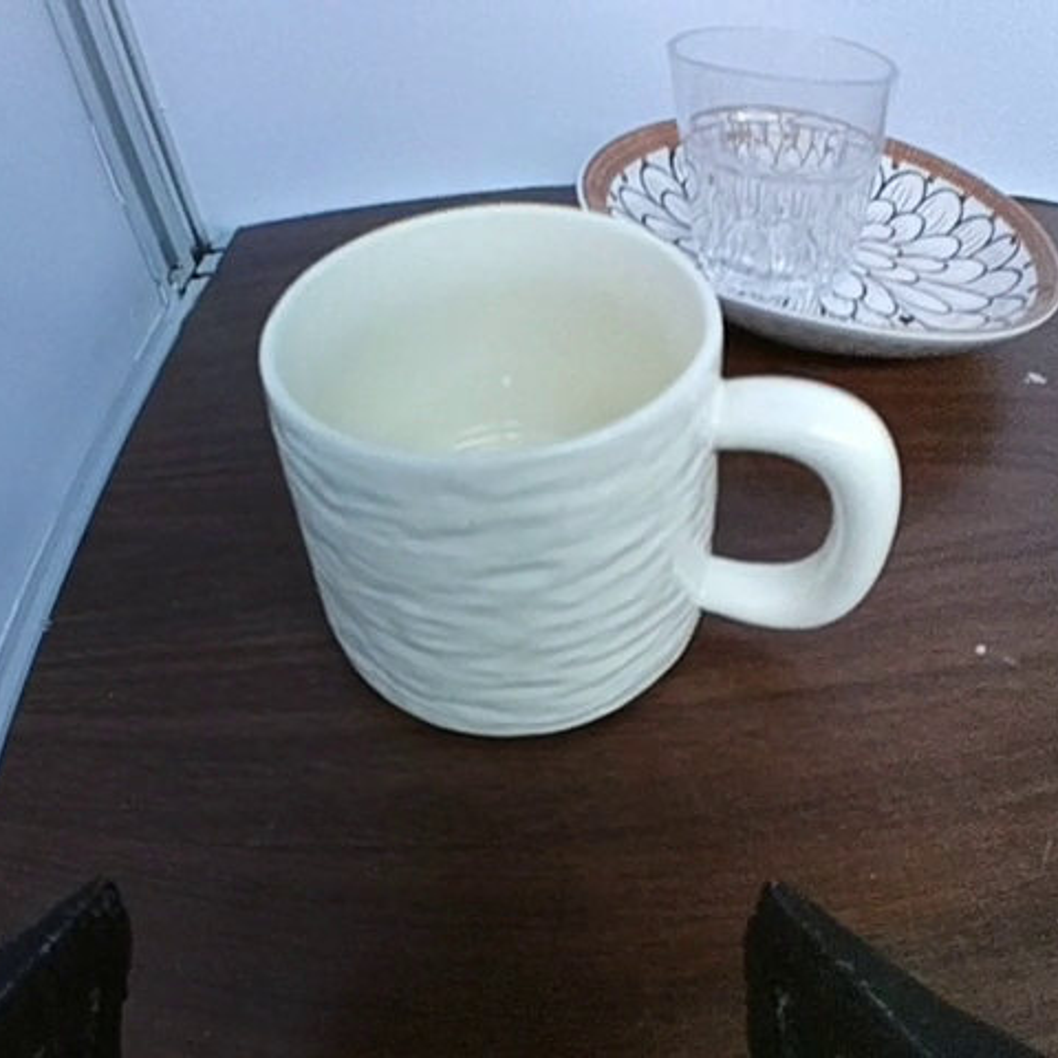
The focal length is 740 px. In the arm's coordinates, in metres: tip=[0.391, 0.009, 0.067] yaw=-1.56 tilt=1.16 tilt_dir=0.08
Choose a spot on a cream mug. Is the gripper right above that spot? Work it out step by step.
Cream mug: pixel (503, 406)
Spot straight below the gripper: (485, 987)
Offset right in the image ≈ 0.014 m
Offset up in the image ≈ 0.136 m
Image right, in the arm's axes = (cos(yaw), sin(yaw)) = (cos(-1.56), sin(-1.56)) = (0.011, -1.000)
Image up, in the arm's axes = (-sin(yaw), cos(yaw)) = (1.000, 0.011)
Move = offset right * image right + offset up * image up = 0.014 * (0.011, -1.000) + 0.136 * (1.000, 0.011) = (0.136, -0.013) m
New position = tip + move = (0.391, 0.009) + (0.136, -0.013) = (0.527, -0.004) m
Distance to move = sqrt(0.136^2 + (-0.013)^2) = 0.137 m
Lined up (within 0.02 m)? 0.137 >= 0.02, so no
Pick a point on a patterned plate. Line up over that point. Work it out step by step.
Patterned plate: pixel (957, 270)
Spot straight below the gripper: (485, 987)
Offset right in the image ≈ 0.220 m
Offset up in the image ≈ 0.235 m
Image right, in the arm's axes = (cos(yaw), sin(yaw)) = (cos(-1.56), sin(-1.56)) = (0.011, -1.000)
Image up, in the arm's axes = (-sin(yaw), cos(yaw)) = (1.000, 0.011)
Move = offset right * image right + offset up * image up = 0.220 * (0.011, -1.000) + 0.235 * (1.000, 0.011) = (0.237, -0.217) m
New position = tip + move = (0.391, 0.009) + (0.237, -0.217) = (0.628, -0.208) m
Distance to move = sqrt(0.237^2 + (-0.217)^2) = 0.321 m
Lined up to begin with (within 0.02 m)? 0.321 >= 0.02, so no
